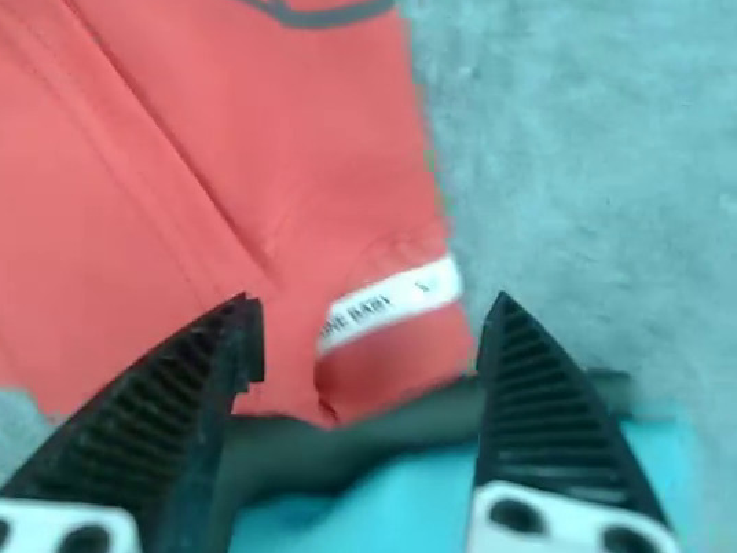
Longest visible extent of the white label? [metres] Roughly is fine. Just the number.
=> 0.04
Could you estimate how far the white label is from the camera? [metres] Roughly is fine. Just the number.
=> 0.18
